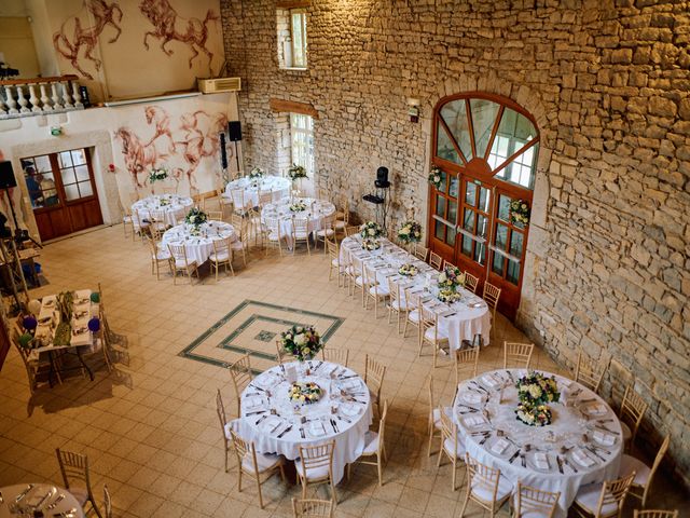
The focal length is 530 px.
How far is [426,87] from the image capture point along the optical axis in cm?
1019

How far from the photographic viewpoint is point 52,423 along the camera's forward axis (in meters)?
7.32

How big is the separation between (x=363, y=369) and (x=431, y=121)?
5012mm

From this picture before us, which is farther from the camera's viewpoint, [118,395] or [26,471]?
[118,395]

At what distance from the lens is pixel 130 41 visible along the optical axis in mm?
13781

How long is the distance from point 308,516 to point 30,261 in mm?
8903

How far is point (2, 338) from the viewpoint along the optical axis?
7906mm

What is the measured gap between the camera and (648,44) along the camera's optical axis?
588cm

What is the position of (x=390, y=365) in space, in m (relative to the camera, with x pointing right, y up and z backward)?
(0.71, -1.66, -8.33)

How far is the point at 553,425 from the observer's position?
5.85 metres

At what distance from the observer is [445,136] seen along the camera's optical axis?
10.3 m

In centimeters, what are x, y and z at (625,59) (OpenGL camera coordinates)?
(327, 231, -621)

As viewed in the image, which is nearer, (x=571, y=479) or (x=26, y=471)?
(x=571, y=479)

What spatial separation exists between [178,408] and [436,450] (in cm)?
359

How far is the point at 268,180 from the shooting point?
14820mm

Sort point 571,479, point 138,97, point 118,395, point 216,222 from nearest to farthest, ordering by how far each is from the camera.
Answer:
point 571,479
point 118,395
point 216,222
point 138,97

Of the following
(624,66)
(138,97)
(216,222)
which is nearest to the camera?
(624,66)

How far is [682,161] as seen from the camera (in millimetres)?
5605

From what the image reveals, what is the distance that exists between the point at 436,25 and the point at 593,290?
212 inches

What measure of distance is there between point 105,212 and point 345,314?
26.6 ft

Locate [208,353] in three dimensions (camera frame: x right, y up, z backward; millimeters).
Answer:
(-2237, -1547, -8758)

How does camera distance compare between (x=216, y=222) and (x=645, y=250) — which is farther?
(x=216, y=222)

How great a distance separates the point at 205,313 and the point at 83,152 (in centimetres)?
650
